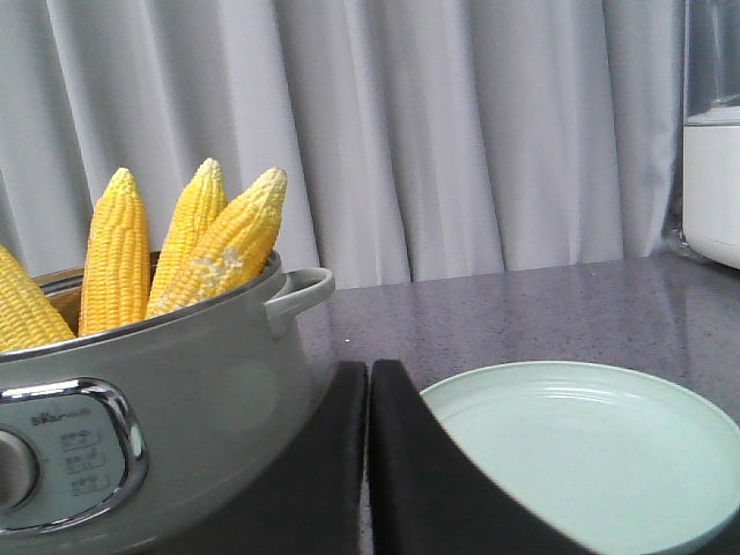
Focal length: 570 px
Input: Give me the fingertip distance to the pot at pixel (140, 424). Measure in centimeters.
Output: 21.4 centimeters
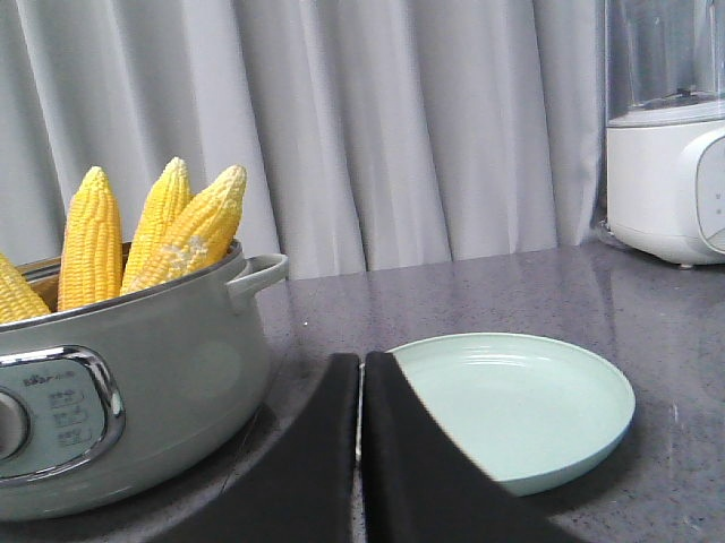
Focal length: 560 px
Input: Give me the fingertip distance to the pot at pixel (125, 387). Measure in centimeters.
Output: 25.9 centimeters
